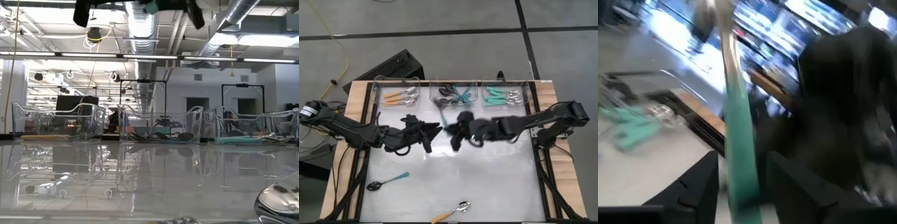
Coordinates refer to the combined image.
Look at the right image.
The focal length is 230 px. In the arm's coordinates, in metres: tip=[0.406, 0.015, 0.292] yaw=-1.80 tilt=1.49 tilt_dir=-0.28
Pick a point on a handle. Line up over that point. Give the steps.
Handle: pixel (736, 133)
Going straight down, the gripper lands at: (742, 161)
Gap right in the image: about -0.009 m
Gap up in the image: about 0.004 m
Image right, in the arm's axes = (cos(yaw), sin(yaw)) = (cos(-1.80), sin(-1.80)) = (-0.227, -0.974)
Image up, in the arm's axes = (-sin(yaw), cos(yaw)) = (0.974, -0.227)
Move = gap right * image right + gap up * image up = -0.009 * (-0.227, -0.974) + 0.004 * (0.974, -0.227) = (0.006, 0.008) m
Goal = tip + move = (0.406, 0.015) + (0.006, 0.008) = (0.412, 0.023) m
Distance to move = sqrt(0.006^2 + 0.008^2) = 0.010 m
Lined up to begin with (within 0.02 m)? 0.010 < 0.02, so yes
